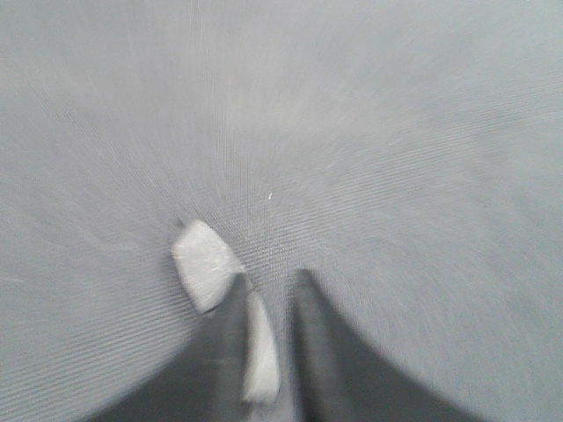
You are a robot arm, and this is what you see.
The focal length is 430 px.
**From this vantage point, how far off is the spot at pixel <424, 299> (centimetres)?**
28.7 cm

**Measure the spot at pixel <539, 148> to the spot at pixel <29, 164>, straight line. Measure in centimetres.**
38.3 cm

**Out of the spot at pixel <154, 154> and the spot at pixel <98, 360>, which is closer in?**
the spot at pixel <98, 360>

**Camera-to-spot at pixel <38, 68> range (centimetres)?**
28.7 cm

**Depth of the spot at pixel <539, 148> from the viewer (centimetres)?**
36.5 cm

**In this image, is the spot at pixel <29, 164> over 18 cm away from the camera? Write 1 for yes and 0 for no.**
1

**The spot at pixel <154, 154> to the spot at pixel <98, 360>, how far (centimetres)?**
12.5 cm

